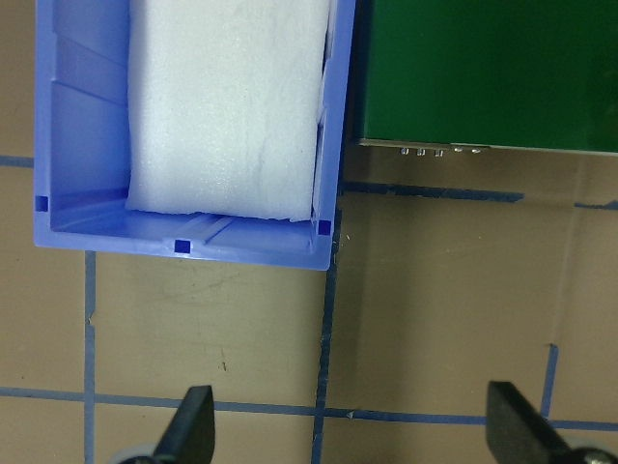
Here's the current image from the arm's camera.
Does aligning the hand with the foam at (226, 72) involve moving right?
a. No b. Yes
a
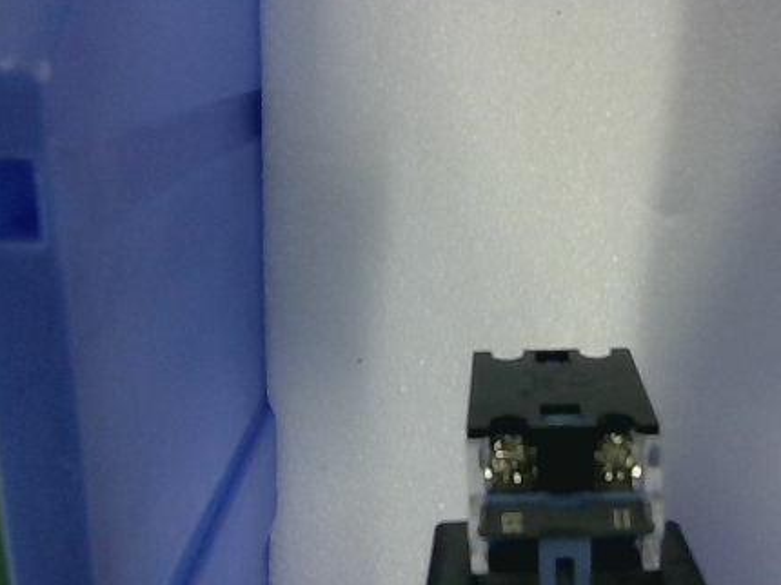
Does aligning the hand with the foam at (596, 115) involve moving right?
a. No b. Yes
b
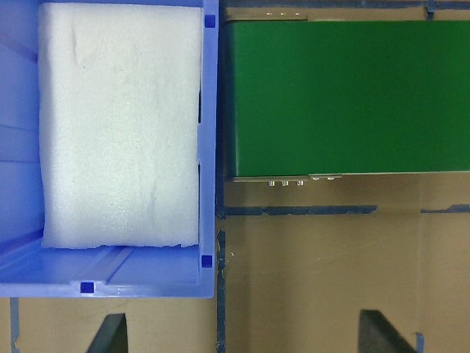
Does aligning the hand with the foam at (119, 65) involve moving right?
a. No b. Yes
a
